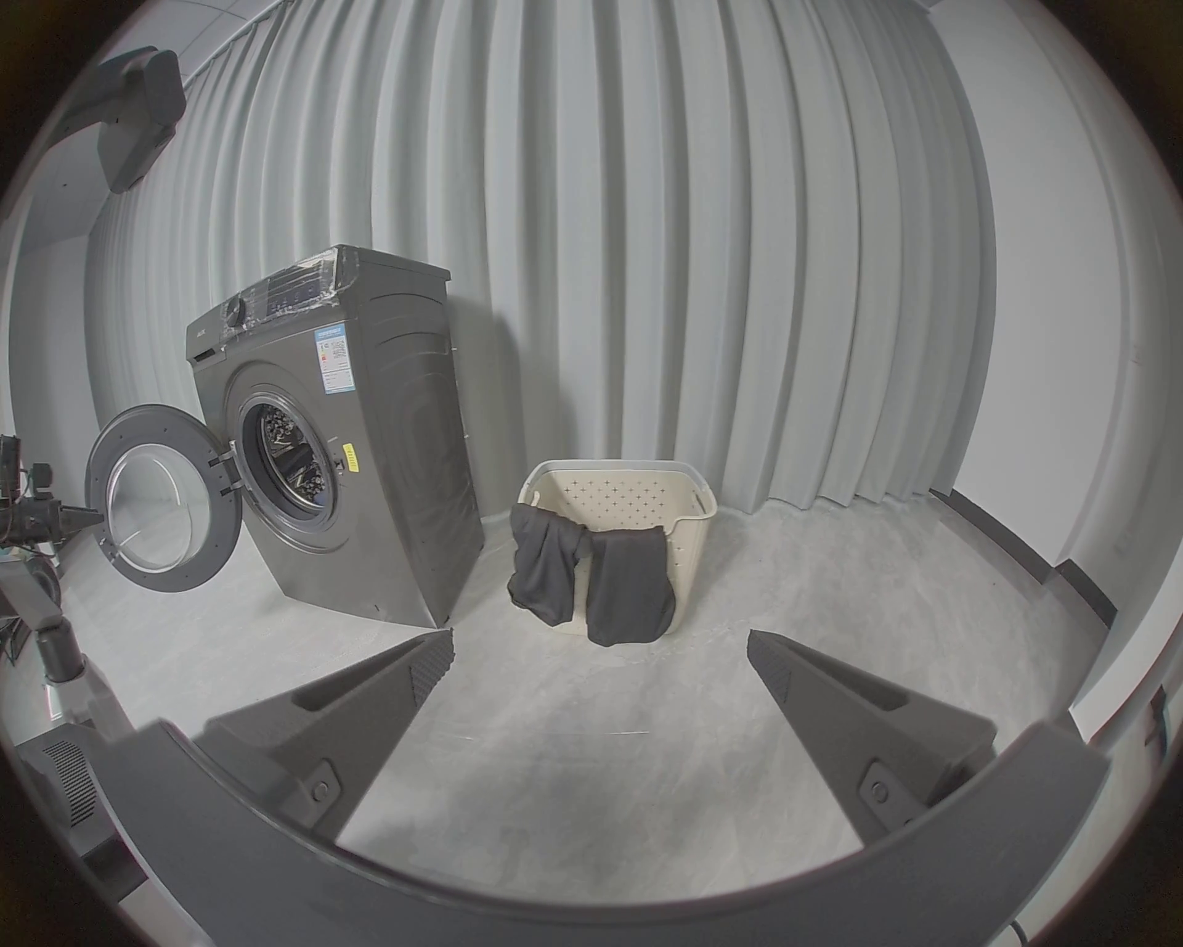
* **width across the dark grey garment at x=630, y=593:** 15.0 centimeters
* **nearer the camera, the dark grey garment at x=630, y=593 or the laundry basket:** the dark grey garment
